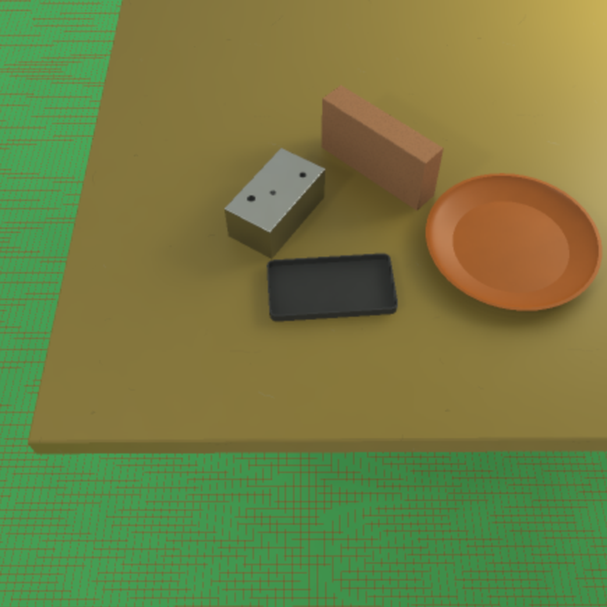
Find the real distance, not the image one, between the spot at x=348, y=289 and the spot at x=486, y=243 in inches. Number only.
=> 6.3
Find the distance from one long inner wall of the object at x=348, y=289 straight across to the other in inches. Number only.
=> 2.6
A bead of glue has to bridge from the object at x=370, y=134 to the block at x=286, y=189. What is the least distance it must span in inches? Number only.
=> 2.1
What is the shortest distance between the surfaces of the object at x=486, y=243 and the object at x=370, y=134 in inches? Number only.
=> 0.5
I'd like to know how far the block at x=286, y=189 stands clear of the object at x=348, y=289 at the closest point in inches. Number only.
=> 0.3
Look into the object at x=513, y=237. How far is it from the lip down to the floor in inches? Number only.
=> 0.5
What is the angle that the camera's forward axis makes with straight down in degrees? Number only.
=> 34
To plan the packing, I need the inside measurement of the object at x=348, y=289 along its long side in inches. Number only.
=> 5.0
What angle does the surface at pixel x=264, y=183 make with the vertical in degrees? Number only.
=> 90
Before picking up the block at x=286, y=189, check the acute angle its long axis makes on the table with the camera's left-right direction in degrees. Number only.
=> 57
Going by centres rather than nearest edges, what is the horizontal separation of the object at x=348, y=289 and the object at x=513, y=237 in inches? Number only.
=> 7.9
